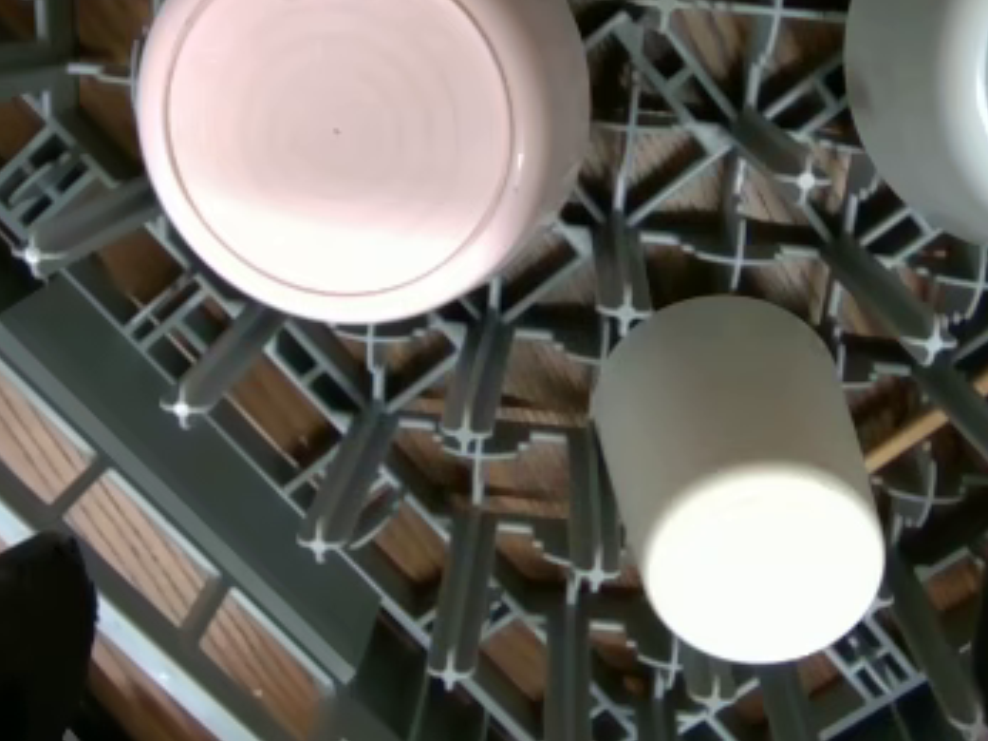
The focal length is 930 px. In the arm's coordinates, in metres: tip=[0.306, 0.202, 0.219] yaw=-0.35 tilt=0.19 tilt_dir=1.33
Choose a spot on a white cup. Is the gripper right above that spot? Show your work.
White cup: at (727, 440)
Spot straight below the gripper: (547, 242)
Error right in the picture ~ 0.043 m
Error up in the picture ~ -0.040 m
Picture right, in the arm's axes = (cos(yaw), sin(yaw)) = (cos(-0.35), sin(-0.35)) = (0.939, -0.343)
Picture up, in the arm's axes = (-sin(yaw), cos(yaw)) = (0.343, 0.939)
Move = error right * picture right + error up * picture up = 0.043 * (0.939, -0.343) + (-0.040) * (0.343, 0.939) = (0.027, -0.052) m
Target = tip + move = (0.306, 0.202) + (0.027, -0.052) = (0.333, 0.150) m
Length of the move = sqrt(0.027**2 + (-0.052)**2) = 0.059 m
Lined up (within 0.02 m)? 0.059 >= 0.02, so no
